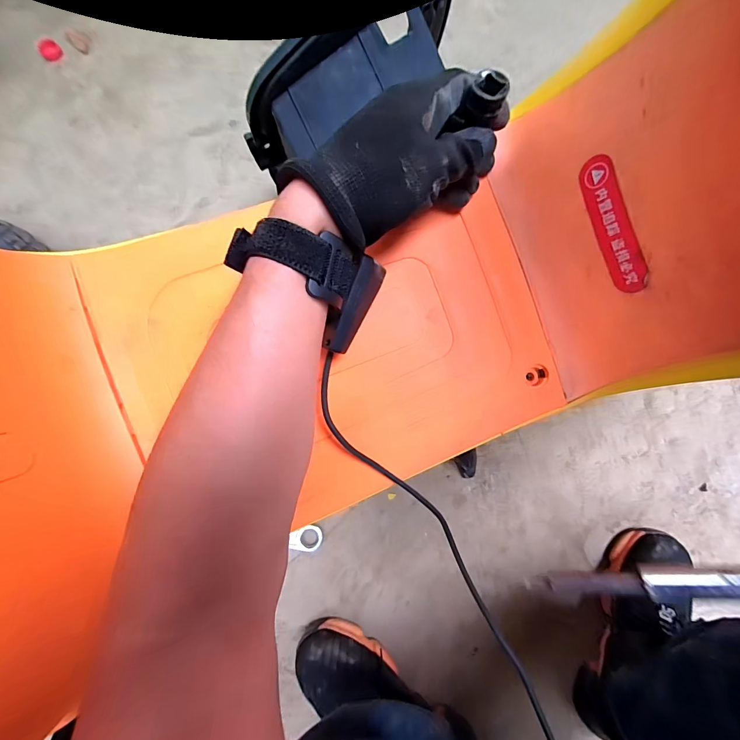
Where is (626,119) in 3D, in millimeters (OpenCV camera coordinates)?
(149, -145, 201)

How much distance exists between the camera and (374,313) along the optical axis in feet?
0.877

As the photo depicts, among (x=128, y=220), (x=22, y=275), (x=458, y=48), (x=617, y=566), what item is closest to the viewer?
(x=22, y=275)

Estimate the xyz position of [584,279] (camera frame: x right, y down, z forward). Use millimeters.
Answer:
(150, -63, 244)

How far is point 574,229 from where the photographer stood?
23.8 centimetres

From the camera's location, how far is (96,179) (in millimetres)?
554

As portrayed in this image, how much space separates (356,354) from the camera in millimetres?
266

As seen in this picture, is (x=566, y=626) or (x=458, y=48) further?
(x=458, y=48)

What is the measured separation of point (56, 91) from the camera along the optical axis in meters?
0.586

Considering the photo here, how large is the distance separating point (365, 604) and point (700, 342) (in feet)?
1.638

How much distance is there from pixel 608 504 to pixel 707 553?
0.515 feet

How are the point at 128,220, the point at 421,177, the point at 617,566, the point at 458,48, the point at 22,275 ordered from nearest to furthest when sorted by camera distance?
1. the point at 421,177
2. the point at 22,275
3. the point at 617,566
4. the point at 128,220
5. the point at 458,48

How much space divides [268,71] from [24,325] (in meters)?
0.323

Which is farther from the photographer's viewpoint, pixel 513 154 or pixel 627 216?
pixel 513 154

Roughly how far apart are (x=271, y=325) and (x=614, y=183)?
22.1 centimetres

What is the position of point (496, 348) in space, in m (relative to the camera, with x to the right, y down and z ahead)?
(0.100, -0.017, 0.274)

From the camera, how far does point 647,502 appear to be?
1.717 feet

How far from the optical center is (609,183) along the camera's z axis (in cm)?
21.4

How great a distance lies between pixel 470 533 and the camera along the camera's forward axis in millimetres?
511

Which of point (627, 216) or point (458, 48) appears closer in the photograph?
point (627, 216)

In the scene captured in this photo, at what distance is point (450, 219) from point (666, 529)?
0.573m

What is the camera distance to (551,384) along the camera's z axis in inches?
11.13

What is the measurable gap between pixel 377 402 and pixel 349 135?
0.576 ft
